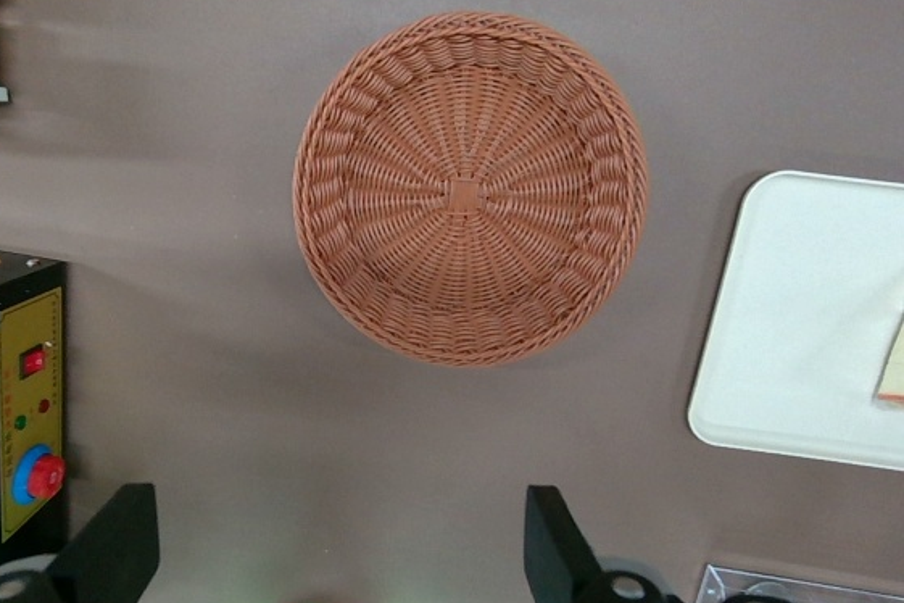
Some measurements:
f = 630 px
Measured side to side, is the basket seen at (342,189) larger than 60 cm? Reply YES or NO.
NO

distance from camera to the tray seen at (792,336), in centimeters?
57.9 cm

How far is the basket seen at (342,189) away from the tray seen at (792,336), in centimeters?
43.9 cm

